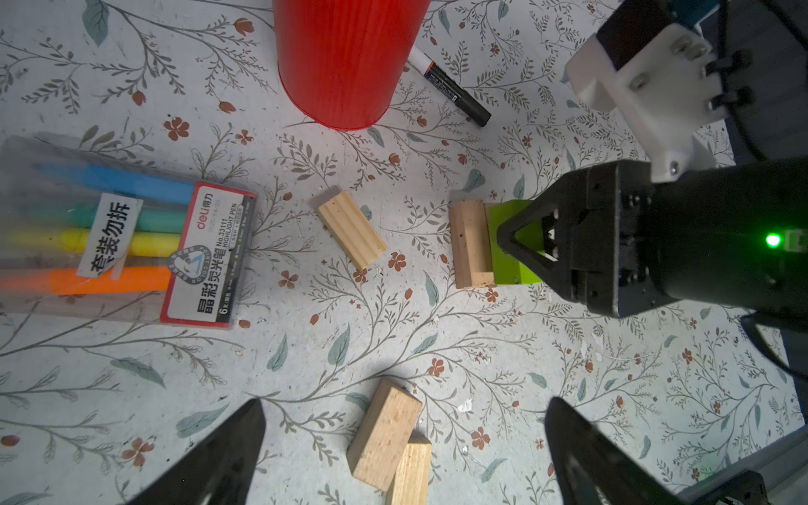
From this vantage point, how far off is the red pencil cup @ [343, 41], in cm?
Depth: 17.7 cm.
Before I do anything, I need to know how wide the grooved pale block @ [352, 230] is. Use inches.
Approximately 1.2 in.
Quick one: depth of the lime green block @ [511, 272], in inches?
Depth: 8.9 in.
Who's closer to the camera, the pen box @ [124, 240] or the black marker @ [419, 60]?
The pen box, by the look of it.
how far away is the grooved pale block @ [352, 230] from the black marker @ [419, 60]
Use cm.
Roughly 18.4 cm in a straight line.
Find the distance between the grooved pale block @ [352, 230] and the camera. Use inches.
9.3 in or so.
